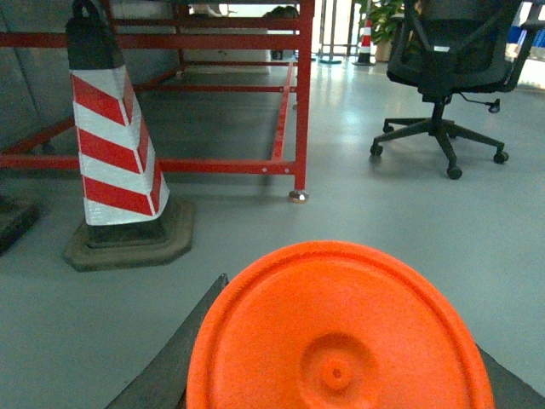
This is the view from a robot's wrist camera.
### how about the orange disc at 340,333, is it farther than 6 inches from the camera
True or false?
false

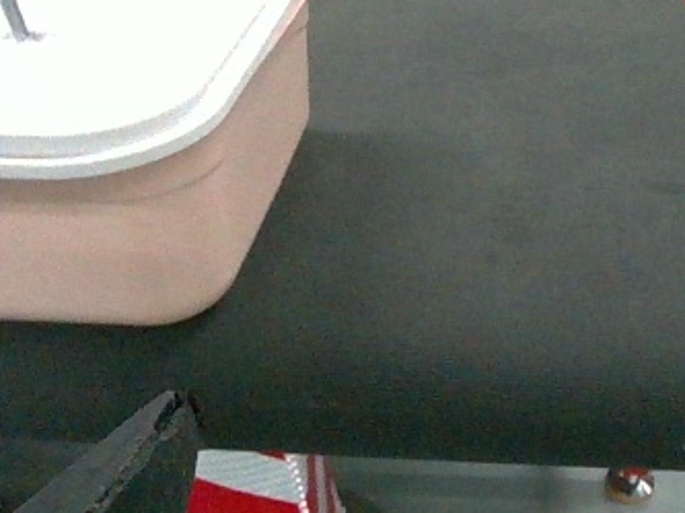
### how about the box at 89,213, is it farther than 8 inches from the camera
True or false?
true

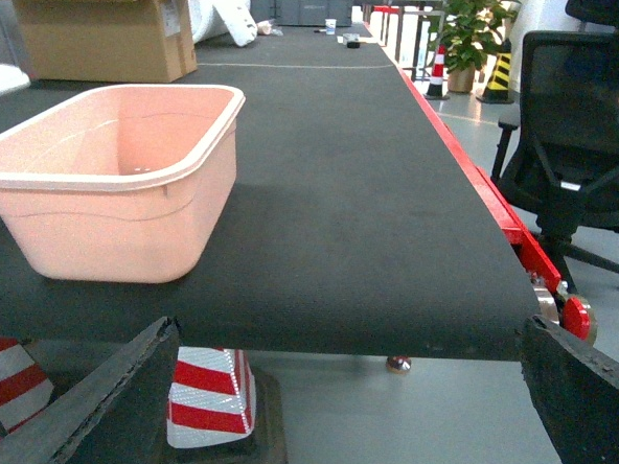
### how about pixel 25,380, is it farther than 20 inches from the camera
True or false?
true

